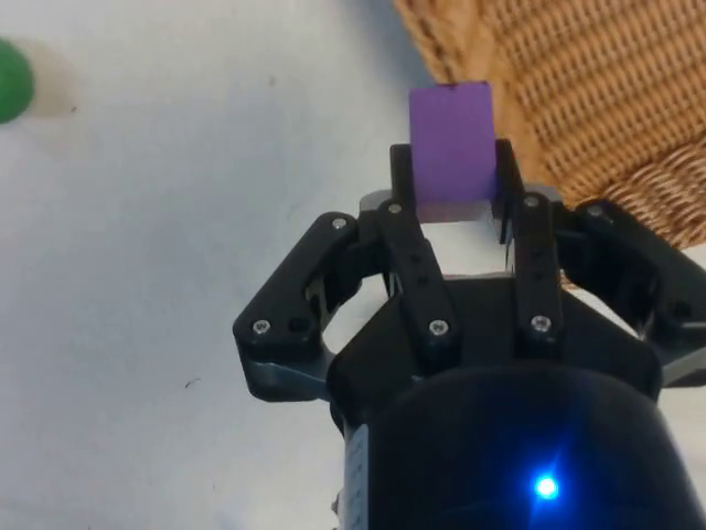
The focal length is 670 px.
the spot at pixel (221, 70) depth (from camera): 14.7 in
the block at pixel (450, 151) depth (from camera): 7.9 in
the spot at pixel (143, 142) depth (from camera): 15.6 in
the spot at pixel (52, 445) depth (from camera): 21.3 in
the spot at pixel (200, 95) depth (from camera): 15.0 in
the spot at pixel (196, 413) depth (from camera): 20.8 in
